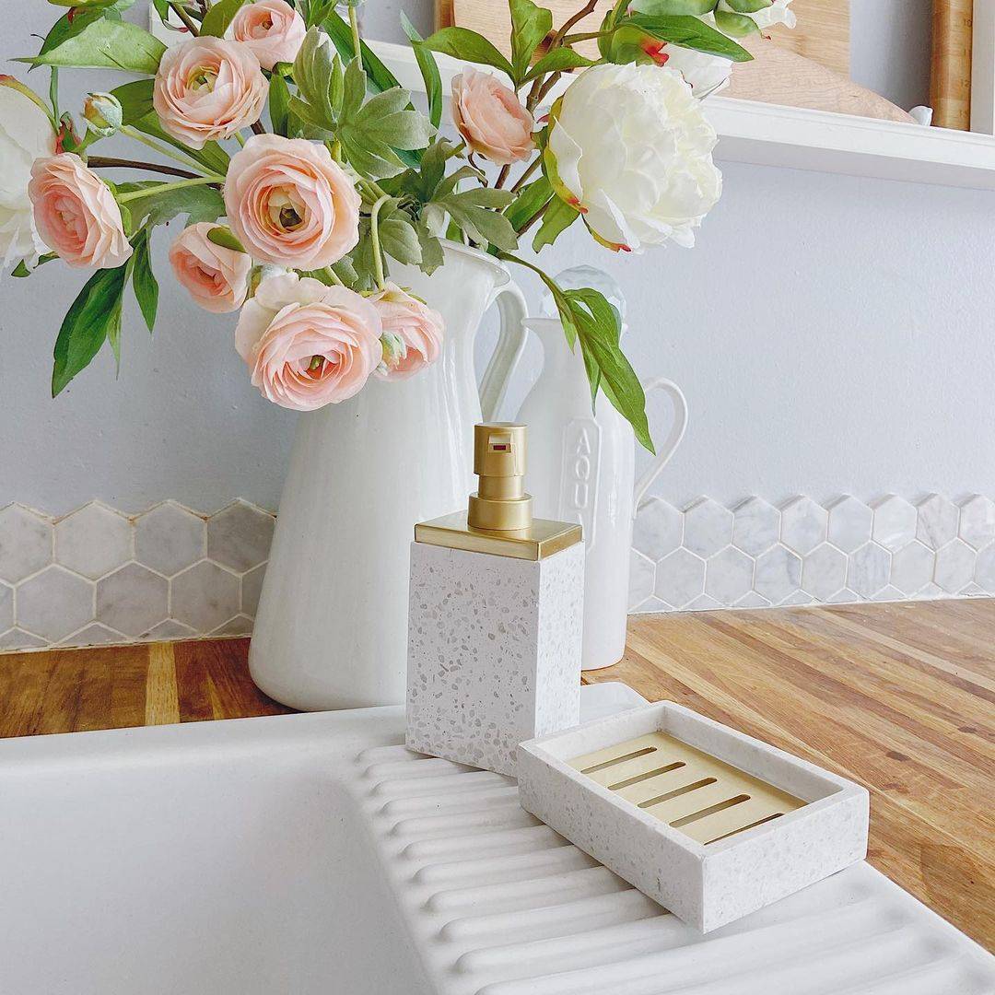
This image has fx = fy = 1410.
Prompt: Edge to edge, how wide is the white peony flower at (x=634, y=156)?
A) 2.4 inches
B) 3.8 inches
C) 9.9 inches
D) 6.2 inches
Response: B)

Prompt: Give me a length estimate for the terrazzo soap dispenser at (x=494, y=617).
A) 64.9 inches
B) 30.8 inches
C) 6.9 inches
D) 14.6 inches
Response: C)

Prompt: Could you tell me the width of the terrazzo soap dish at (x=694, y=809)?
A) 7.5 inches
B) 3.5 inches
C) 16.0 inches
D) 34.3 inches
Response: B)

